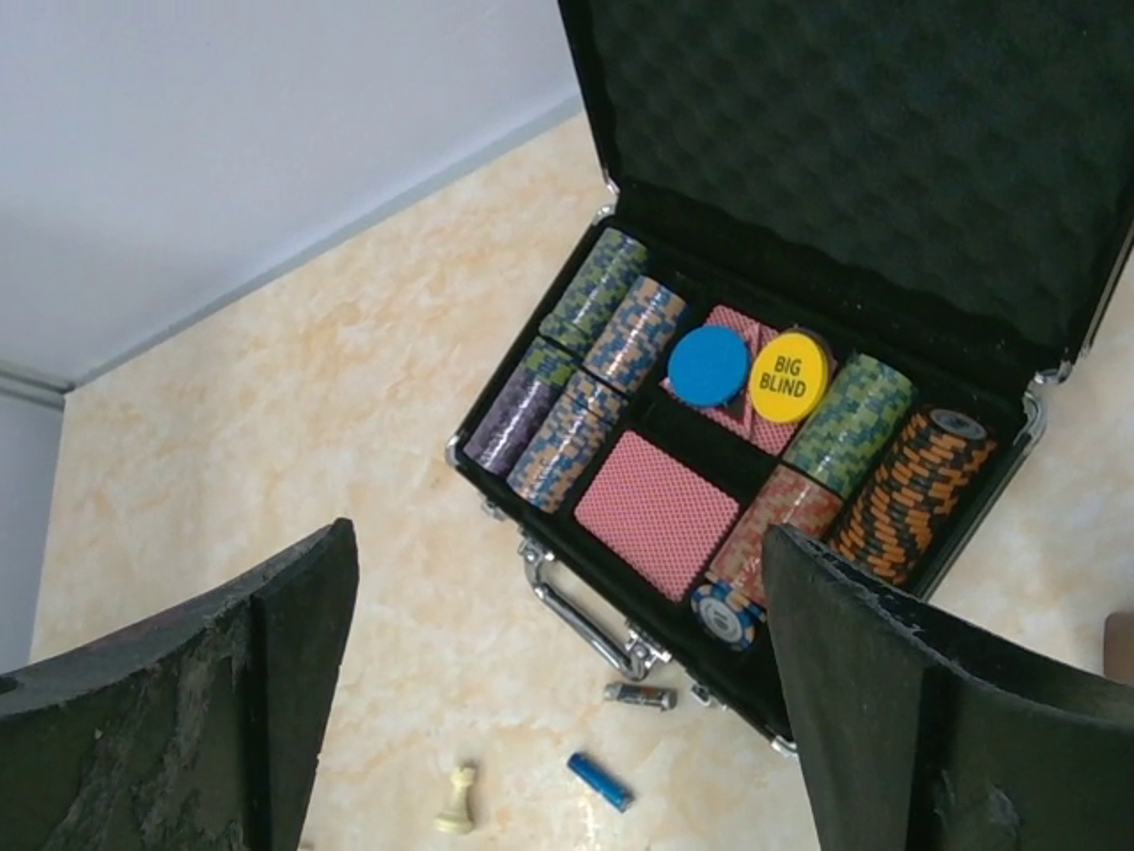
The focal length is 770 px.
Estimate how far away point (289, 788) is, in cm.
11.1
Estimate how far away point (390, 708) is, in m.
0.54
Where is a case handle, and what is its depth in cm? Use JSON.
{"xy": [636, 655], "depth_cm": 42.9}
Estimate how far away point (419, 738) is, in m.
0.52
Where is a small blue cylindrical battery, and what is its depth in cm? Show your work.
Location: (601, 780)
Opposite edges: (571, 758), (628, 803)
Size in pixels = √((628 - 571)² + (803 - 758)²) = 73 px
True size ≈ 4.1 cm
Depth = focal length × true size / size in pixels = 770 × 4.1 / 73 = 43.2 cm
